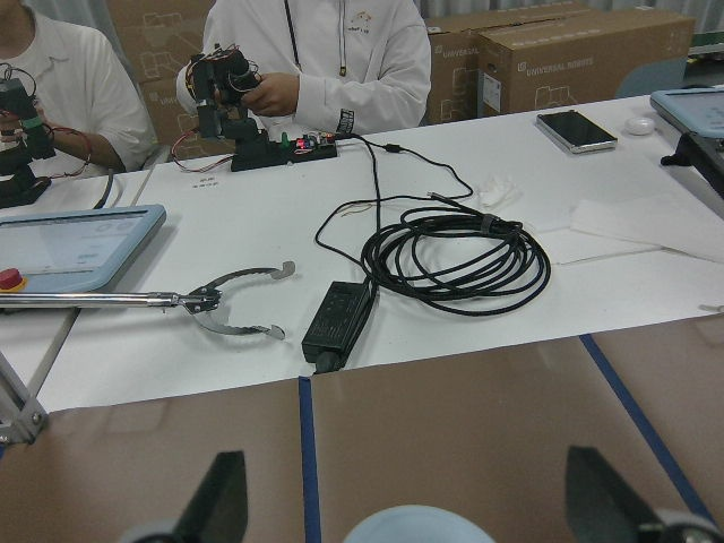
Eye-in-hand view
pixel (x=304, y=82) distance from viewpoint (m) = 1.108
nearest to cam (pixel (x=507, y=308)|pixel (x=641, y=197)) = pixel (x=507, y=308)
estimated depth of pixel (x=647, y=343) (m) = 0.426
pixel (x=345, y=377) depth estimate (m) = 0.430
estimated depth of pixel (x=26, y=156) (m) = 0.944
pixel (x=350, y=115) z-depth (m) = 1.143
